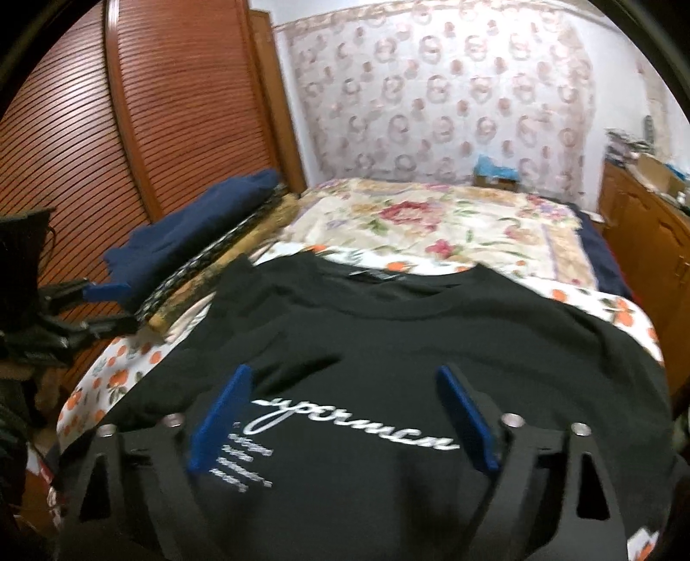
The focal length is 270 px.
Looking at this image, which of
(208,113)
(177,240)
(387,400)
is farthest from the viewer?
(208,113)

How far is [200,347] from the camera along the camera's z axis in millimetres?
293

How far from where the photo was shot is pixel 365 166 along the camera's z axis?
6.654ft

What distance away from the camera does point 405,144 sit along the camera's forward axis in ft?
5.790

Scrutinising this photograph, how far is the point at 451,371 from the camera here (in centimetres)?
10.1

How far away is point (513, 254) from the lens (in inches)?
29.61

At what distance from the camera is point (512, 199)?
104.6 cm

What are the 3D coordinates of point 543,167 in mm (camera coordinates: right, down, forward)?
(1370, -883, 1346)

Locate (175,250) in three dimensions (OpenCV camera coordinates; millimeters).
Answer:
(-247, -65, 333)

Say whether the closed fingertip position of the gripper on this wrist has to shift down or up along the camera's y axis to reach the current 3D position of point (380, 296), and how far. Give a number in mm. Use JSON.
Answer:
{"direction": "up", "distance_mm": 35}

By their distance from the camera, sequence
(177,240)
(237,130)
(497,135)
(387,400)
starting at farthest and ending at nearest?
1. (497,135)
2. (237,130)
3. (177,240)
4. (387,400)

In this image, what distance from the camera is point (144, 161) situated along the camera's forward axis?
25.77 inches

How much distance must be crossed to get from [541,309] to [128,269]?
0.512m

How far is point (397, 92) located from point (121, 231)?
1.854m

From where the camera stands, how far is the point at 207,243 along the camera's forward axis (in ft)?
1.197

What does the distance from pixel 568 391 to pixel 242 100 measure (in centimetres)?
144.0

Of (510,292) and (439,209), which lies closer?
(510,292)

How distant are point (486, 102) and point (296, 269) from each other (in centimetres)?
183.8

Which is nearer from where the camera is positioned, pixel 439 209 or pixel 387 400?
pixel 387 400

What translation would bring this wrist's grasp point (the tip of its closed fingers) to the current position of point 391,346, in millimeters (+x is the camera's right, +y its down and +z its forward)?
(42, 12, 121)

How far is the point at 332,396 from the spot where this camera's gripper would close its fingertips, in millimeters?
100

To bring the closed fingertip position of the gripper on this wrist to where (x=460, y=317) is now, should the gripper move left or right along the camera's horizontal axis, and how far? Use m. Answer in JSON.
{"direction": "right", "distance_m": 0.113}

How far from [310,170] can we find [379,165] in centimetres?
67.2

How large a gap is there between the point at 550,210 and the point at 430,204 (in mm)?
610

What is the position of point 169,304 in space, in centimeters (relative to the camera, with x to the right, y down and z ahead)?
(-25.3, 1.4, 32.8)

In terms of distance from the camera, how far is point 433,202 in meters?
1.114

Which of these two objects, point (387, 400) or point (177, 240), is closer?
point (387, 400)
